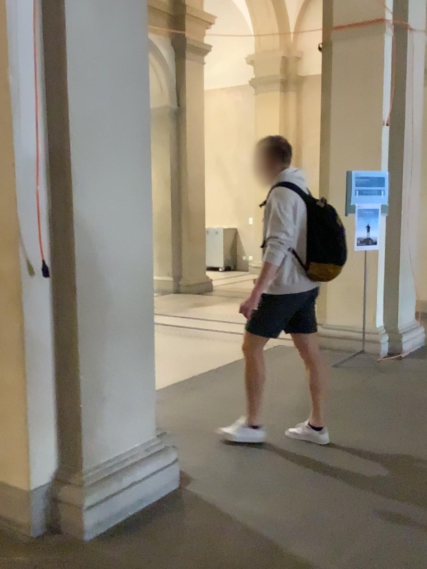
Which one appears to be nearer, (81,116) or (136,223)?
(81,116)

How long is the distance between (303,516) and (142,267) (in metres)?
1.46

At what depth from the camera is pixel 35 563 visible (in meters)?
2.75

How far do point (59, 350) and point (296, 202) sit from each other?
5.53ft

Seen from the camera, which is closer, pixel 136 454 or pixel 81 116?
pixel 81 116

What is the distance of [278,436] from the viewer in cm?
419

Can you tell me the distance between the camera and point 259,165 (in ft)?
13.1

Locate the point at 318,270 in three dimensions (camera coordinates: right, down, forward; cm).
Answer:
(62, -8, 388)

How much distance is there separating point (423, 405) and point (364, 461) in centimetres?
114

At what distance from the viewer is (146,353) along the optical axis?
3384 mm

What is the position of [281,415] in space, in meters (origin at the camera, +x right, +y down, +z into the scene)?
(0.48, 0.91, 4.56)

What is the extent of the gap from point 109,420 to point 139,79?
1.68 metres

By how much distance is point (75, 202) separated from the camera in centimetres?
291

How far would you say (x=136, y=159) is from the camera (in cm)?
322

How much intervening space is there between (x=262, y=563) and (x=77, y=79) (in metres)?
2.22

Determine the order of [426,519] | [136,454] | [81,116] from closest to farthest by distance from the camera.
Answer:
[81,116]
[426,519]
[136,454]

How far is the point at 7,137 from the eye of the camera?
2881mm

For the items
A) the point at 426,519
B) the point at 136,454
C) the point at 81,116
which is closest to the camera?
the point at 81,116

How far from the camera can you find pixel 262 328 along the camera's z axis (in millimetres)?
3940

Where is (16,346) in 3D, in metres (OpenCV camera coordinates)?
(-0.89, 0.28, 2.93)

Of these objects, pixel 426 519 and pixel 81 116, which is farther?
pixel 426 519

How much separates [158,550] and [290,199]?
2088mm

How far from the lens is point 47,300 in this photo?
2937 millimetres
